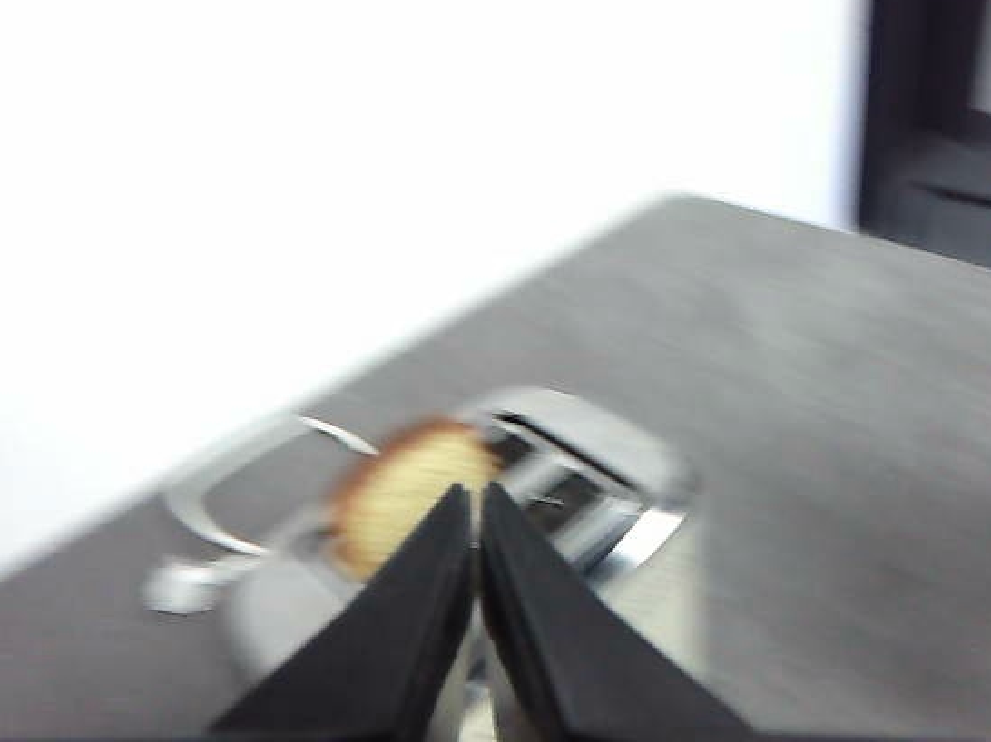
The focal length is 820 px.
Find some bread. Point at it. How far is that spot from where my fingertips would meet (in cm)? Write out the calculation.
Where the fingertips would meet: pixel (483, 505), depth ≈ 12.3 cm
Bread: pixel (387, 496), depth ≈ 43.7 cm
Ahead = object depth − fingertip depth = 43.7 − 12.3 = 31.4 cm
Right of the fingertips ≈ -4.8 cm
Down from the fingertips ≈ 7.1 cm
Total distance = √(ahead² + right² + down²) = √(31.4² + (-4.8)² + 7.1²) = 32.5 cm
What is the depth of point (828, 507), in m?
0.684
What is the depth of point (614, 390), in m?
0.851
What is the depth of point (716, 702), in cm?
7.1
